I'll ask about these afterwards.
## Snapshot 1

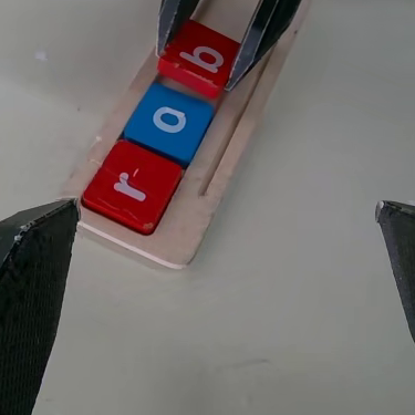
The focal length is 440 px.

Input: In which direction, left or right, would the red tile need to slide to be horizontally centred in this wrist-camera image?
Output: right
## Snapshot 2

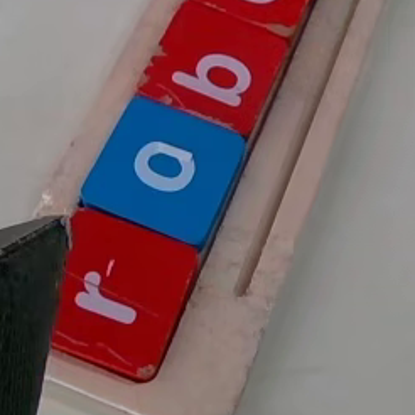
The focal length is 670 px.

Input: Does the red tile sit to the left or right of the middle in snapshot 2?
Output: left
